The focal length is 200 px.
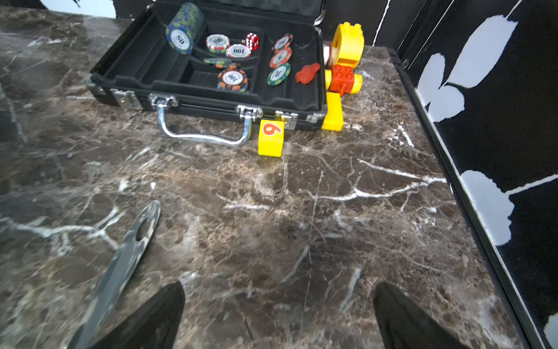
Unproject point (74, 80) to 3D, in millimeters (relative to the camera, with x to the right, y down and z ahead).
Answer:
(-273, -124, 263)

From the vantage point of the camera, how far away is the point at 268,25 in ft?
1.050

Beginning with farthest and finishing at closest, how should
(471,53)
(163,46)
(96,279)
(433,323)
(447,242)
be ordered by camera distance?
(471,53) > (163,46) > (447,242) > (96,279) > (433,323)

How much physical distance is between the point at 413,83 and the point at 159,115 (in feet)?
1.638

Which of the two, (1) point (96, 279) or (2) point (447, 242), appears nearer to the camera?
(1) point (96, 279)

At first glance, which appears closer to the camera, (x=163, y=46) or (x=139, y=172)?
(x=139, y=172)

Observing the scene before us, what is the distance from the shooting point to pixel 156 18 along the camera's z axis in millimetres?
314

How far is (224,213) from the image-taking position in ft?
0.662

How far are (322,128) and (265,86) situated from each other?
9.5cm

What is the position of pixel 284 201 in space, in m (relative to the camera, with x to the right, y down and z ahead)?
(0.009, 0.023, 0.214)

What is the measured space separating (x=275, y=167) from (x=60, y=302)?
0.212 meters

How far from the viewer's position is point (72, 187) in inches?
7.66

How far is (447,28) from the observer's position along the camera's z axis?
36.0 centimetres

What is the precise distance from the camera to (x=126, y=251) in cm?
17.2

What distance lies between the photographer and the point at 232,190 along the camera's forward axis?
214mm

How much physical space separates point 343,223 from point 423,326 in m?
0.146

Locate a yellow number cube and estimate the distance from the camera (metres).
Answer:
(270,137), 0.214 metres

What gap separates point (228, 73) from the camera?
257mm
